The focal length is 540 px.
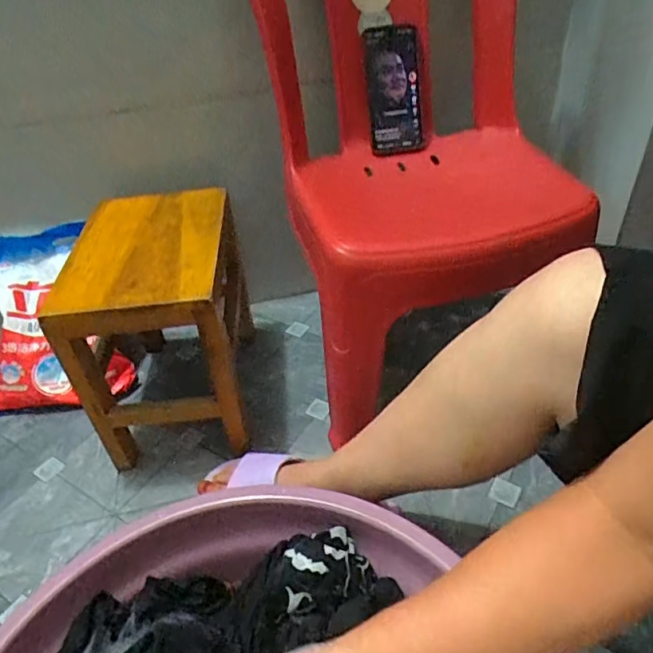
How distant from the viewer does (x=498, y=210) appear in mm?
889

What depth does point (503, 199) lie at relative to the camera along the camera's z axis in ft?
2.844

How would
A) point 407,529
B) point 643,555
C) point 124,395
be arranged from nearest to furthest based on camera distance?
point 643,555 < point 407,529 < point 124,395

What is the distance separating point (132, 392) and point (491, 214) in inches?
26.62

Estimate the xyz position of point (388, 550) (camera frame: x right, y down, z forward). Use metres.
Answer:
(0.058, 0.209, 0.502)

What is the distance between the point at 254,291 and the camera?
102.2cm

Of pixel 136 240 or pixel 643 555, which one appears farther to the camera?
pixel 136 240

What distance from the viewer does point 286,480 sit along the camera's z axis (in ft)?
2.110

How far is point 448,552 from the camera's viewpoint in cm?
47.2

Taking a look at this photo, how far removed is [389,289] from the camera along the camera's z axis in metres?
0.584

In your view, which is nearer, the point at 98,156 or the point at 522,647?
the point at 522,647

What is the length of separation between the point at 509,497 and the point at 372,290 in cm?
32.8

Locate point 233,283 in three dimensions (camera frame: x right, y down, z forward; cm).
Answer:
(-16.0, -7.4, 92.6)

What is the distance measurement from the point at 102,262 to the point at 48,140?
0.295m

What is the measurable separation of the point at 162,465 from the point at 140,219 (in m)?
0.346

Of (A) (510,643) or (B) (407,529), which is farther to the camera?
(B) (407,529)

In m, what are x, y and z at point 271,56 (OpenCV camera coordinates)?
(-0.068, -0.335, 0.665)

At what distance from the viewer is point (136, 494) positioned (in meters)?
0.739

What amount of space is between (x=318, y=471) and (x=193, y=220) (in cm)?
36.4

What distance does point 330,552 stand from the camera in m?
0.467

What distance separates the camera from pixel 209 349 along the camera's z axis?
25.32 inches

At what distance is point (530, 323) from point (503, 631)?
0.628 ft

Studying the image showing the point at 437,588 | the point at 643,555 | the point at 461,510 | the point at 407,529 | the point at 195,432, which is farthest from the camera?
the point at 195,432
